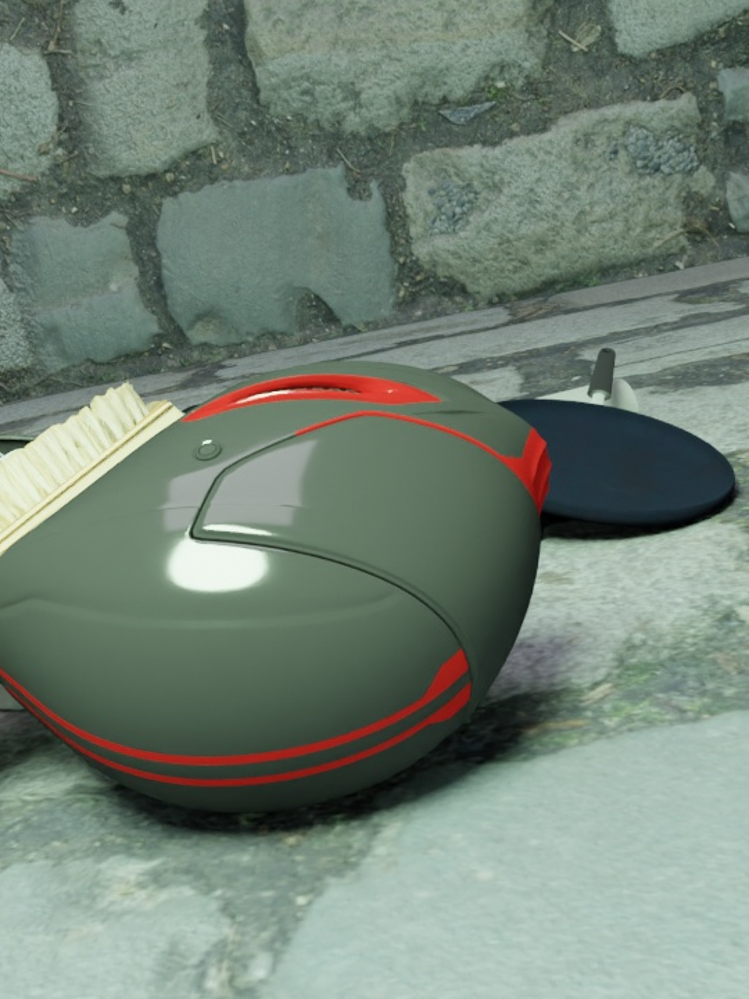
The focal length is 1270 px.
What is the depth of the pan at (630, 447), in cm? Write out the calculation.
Edge pixels: (603, 348), (696, 521)
Physical span ≈ 15.1 cm
Apparent span = √((696 - 603)² + (521 - 348)²) = 196 px
Distance from the camera = focal length × physical span / apparent span = 1270 × 15.1 / 196 = 97.8 cm
